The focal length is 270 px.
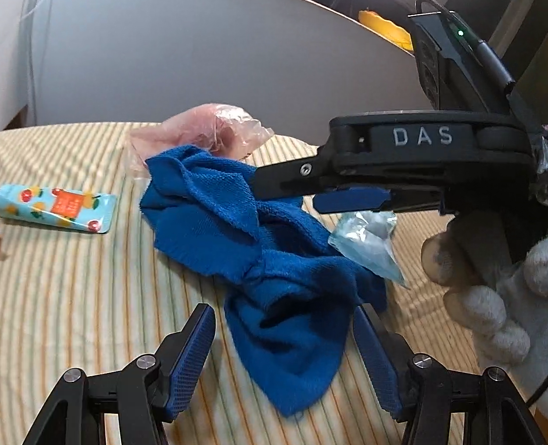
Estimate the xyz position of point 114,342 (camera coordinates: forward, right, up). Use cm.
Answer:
(11.7, -8.7, -6.3)

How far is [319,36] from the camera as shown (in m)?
0.504

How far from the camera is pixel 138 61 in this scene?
444 millimetres

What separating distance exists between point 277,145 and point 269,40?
36.6 cm

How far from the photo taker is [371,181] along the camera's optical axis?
8.1 centimetres

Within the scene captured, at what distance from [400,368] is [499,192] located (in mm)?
72

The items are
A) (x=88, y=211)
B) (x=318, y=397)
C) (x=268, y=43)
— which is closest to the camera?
(x=318, y=397)

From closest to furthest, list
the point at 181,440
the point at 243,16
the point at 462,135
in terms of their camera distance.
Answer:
the point at 462,135 → the point at 181,440 → the point at 243,16

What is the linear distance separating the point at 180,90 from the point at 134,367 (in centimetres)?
59.7

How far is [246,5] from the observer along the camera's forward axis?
417mm

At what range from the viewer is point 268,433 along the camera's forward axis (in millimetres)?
111

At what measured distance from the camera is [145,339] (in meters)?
0.125

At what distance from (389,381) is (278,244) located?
0.098 meters

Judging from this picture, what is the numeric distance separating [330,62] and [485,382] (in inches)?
26.58

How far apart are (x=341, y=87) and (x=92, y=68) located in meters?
0.601

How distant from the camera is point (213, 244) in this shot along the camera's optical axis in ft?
0.470

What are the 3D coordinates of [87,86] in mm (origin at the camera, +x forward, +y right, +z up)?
(436, -412, 305)

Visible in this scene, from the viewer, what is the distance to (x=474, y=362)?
183 millimetres

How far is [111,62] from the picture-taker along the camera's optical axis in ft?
1.381

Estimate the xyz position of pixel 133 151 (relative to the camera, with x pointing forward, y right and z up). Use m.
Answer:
(0.205, -0.120, 0.062)

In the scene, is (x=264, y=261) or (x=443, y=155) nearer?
(x=443, y=155)

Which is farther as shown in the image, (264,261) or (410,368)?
(264,261)
